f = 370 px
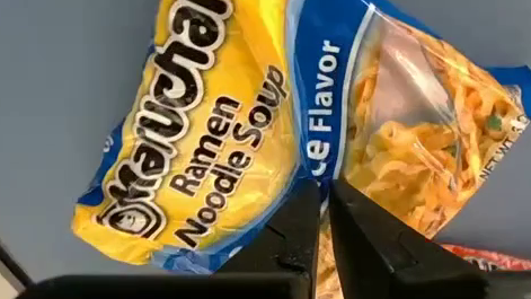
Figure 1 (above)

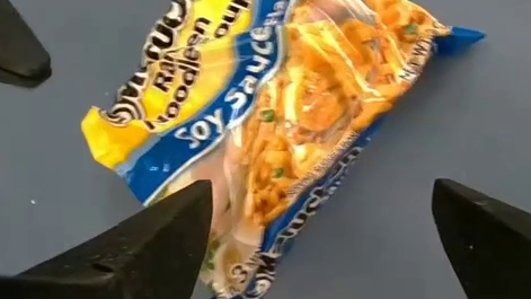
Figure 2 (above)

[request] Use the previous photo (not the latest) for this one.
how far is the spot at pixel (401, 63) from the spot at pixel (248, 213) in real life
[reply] 0.060 m
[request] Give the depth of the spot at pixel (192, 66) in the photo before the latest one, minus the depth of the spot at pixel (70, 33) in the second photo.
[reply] -0.130 m
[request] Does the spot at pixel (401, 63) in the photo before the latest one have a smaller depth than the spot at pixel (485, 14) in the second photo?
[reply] yes
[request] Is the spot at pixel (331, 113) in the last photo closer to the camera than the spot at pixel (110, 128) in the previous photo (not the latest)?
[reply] yes
